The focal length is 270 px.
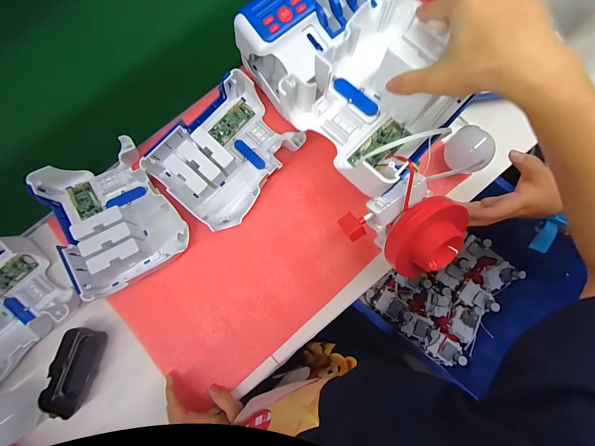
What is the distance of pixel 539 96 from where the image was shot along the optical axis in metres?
0.181

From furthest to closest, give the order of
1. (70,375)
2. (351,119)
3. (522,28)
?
(70,375) → (351,119) → (522,28)

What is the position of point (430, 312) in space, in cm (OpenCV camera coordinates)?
(37.6, 25.2, 76.7)

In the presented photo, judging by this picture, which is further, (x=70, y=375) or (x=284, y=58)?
(x=70, y=375)

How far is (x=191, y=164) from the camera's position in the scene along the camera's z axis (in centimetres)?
34.1

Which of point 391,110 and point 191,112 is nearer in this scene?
point 391,110

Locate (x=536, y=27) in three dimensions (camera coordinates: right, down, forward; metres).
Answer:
(0.156, -0.128, 0.178)

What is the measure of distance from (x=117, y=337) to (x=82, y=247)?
15.1cm

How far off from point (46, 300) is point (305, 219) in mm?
385

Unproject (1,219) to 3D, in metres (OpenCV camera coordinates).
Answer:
(-0.753, -0.008, 0.691)

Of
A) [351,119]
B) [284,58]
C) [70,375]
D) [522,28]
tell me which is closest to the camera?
[522,28]

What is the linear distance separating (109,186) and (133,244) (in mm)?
123

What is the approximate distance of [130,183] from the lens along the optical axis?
1.306ft

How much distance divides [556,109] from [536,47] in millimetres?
42

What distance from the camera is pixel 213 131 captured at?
396 millimetres

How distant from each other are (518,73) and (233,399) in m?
0.458

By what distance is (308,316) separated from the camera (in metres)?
0.387

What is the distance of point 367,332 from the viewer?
1.732 feet

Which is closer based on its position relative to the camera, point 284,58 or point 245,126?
point 284,58

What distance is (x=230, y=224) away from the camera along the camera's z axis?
1.246 ft

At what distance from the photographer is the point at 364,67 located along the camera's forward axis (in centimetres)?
31.9

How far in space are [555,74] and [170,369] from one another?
0.496 meters

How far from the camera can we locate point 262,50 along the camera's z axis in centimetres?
32.4
